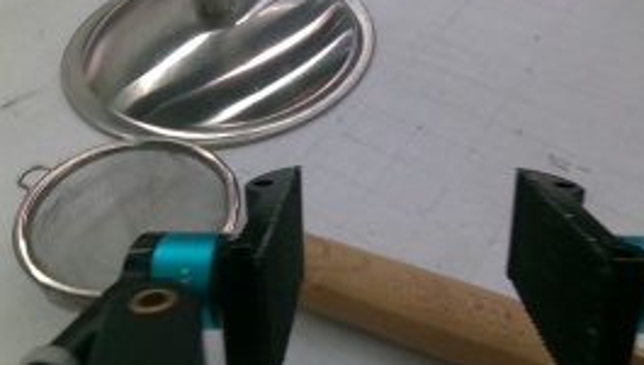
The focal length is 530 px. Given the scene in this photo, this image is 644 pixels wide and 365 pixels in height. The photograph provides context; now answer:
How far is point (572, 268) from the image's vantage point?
0.262 feet

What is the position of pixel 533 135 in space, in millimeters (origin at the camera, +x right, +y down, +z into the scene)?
(87, -20, 212)

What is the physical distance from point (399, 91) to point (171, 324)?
0.611 feet

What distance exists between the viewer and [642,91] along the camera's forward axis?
0.740ft

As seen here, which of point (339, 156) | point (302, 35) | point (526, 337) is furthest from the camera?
point (302, 35)

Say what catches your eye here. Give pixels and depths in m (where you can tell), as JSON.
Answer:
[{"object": "handle", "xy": [414, 298], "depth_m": 0.147}, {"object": "mesh bowl", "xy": [117, 212]}]

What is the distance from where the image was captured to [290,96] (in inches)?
8.97

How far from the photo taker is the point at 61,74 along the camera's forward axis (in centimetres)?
24.7

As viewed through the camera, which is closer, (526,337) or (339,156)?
(526,337)

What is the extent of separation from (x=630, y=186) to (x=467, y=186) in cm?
6.2

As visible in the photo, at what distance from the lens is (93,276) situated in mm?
173

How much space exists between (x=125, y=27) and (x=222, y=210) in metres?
0.13

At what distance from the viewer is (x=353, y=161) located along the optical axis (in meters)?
0.21

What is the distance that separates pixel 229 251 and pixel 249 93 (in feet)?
0.53

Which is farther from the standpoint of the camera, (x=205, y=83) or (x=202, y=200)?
(x=205, y=83)

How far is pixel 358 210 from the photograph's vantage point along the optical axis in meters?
0.19

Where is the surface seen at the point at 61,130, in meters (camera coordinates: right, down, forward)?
(-0.107, -0.022, 0.226)

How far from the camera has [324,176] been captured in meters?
0.20
